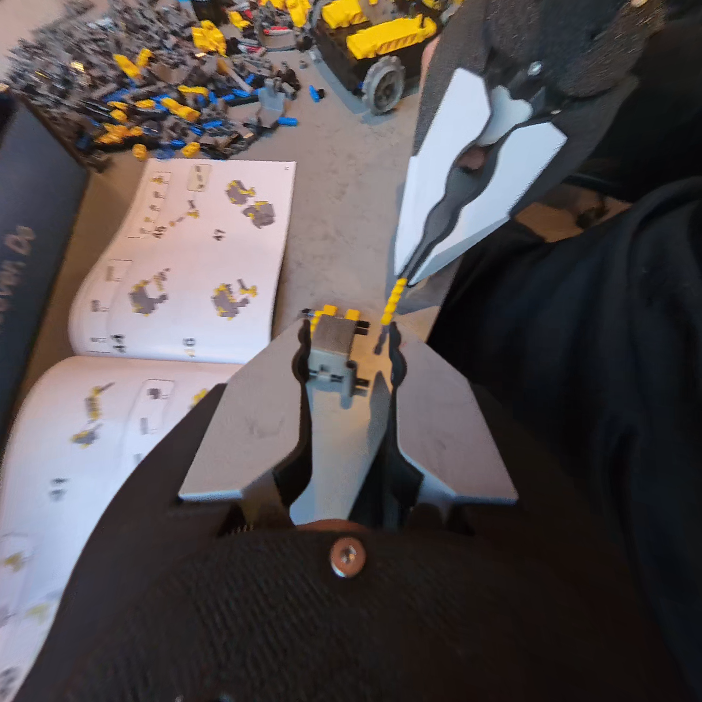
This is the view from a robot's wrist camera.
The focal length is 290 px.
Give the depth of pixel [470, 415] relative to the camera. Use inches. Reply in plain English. From where the picture was taken, pixel [470, 415] is about 3.2 inches away.
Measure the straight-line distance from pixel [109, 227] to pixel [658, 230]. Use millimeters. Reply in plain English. distance from pixel [109, 227] to pixel [658, 230] is roughly 357 millimeters
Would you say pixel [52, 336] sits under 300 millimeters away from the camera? yes
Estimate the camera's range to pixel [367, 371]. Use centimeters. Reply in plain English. Measured from the camera, pixel [367, 371] is 19.3 centimeters away.
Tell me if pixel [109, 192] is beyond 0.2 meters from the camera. yes
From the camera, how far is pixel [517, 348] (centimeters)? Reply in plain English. In camera coordinates, pixel [517, 348] has a depth of 17.4 centimeters.
